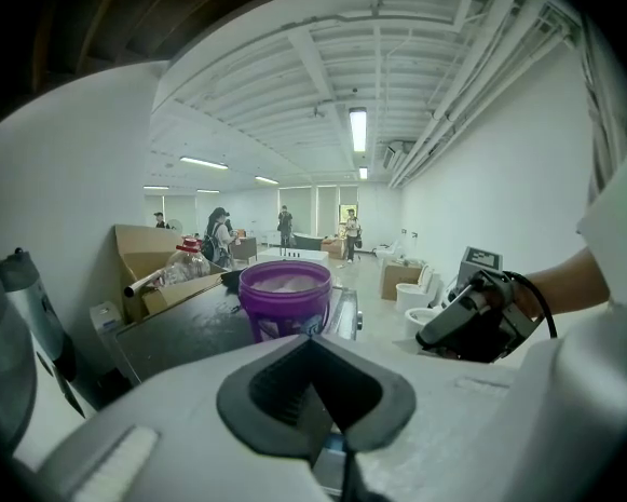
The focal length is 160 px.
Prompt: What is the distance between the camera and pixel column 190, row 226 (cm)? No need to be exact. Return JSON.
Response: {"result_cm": 426}

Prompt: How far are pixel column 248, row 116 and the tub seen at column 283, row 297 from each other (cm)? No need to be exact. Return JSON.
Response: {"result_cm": 275}

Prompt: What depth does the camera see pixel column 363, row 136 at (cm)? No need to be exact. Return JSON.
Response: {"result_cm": 191}

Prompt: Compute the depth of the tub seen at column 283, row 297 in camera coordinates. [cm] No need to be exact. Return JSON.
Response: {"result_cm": 21}

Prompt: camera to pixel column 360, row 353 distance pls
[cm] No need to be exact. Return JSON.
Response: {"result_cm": 8}

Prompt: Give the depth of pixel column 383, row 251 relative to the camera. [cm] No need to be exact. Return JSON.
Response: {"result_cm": 439}

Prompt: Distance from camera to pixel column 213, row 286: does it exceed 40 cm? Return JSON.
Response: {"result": true}

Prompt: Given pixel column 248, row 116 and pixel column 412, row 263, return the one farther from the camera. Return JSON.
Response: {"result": "pixel column 412, row 263"}

